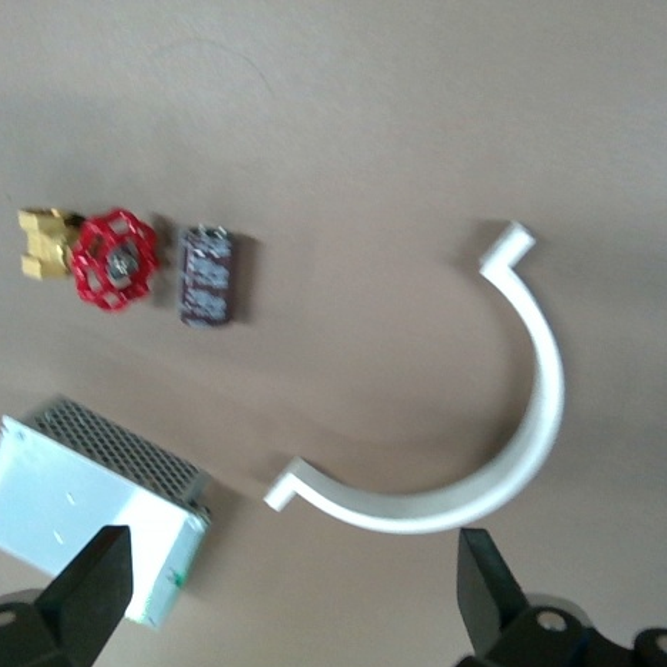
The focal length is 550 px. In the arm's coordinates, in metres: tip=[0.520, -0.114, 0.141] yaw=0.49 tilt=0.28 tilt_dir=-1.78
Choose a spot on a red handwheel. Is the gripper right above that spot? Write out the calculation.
Red handwheel: at (114, 252)
Going straight down, the gripper lands at: (359, 382)
Offset right in the picture ≈ -0.113 m
Offset up in the picture ≈ 0.075 m
Picture right, in the arm's axes = (cos(yaw), sin(yaw)) = (cos(0.49), sin(0.49)) = (0.882, 0.471)
Picture up, in the arm's axes = (-sin(yaw), cos(yaw)) = (-0.471, 0.882)
Move = offset right × picture right + offset up × picture up = -0.113 × (0.882, 0.471) + 0.075 × (-0.471, 0.882) = (-0.135, 0.013) m
New position = tip + move = (0.520, -0.114) + (-0.135, 0.013) = (0.385, -0.101) m
Distance to move = √((-0.135)² + 0.013²) = 0.136 m
Lined up (within 0.02 m)? 0.136 ≥ 0.02, so no
